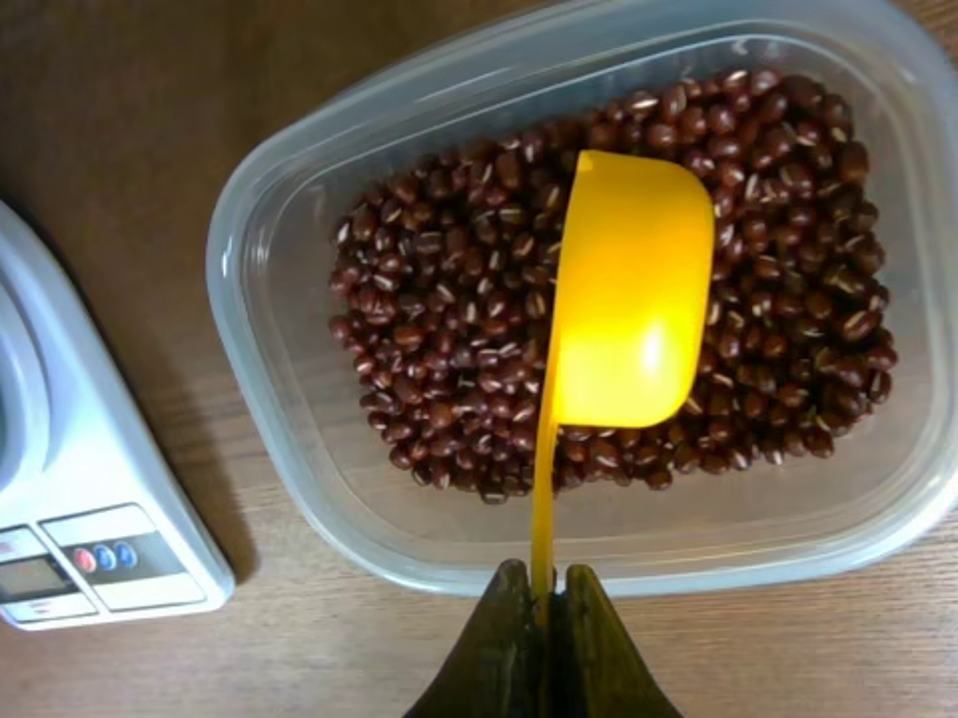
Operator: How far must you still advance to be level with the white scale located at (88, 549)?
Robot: 148 mm.
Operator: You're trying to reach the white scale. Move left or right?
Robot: Left.
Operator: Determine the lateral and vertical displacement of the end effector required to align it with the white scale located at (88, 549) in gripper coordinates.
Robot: 206 mm left, then 123 mm down.
